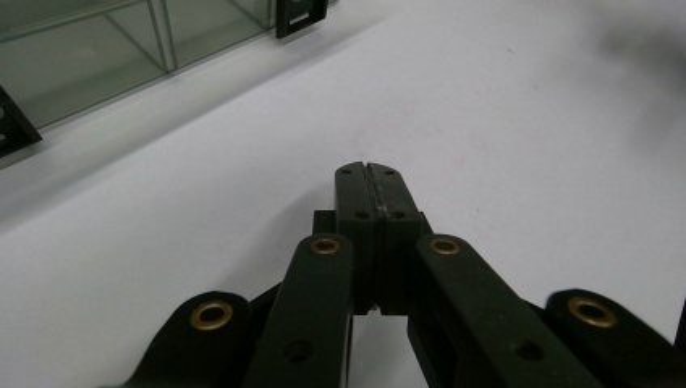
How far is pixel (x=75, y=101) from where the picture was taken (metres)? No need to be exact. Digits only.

0.11

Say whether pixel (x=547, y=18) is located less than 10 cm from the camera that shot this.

Nope.

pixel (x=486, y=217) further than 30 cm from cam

Nope.

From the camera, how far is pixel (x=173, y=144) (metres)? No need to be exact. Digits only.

0.12

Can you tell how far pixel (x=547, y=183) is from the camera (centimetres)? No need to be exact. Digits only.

15

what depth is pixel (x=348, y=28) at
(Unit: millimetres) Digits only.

170

